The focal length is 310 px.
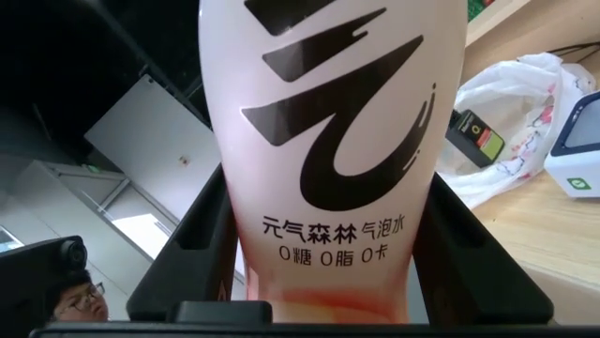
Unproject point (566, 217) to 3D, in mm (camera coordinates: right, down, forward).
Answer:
(314, 57, 357)

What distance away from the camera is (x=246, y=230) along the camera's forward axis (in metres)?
0.09

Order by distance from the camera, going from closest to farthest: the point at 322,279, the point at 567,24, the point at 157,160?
the point at 322,279 → the point at 567,24 → the point at 157,160

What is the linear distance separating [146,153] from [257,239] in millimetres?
3743

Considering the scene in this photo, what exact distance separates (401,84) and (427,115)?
0.43 inches

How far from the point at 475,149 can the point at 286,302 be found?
591 millimetres

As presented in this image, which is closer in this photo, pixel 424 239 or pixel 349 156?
pixel 349 156

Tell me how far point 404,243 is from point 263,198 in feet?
0.14

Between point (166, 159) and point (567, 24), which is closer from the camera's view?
point (567, 24)

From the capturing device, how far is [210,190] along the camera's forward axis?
0.10m

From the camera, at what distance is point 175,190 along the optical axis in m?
3.44

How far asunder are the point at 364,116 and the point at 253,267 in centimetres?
5.7

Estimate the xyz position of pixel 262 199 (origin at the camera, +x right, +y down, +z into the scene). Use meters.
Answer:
(-0.009, 0.008, 0.075)

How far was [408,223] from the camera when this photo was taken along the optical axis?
82 millimetres

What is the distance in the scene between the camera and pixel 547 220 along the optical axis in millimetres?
377

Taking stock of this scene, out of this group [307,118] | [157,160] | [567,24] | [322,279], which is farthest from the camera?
[157,160]

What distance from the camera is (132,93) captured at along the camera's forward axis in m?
3.42

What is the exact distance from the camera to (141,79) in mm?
3441

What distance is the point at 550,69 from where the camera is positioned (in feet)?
1.64

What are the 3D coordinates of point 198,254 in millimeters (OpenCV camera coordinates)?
(-25, 22, 77)

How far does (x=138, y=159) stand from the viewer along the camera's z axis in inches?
133.99

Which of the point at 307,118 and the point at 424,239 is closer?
the point at 307,118

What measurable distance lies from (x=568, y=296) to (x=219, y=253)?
16.35 inches
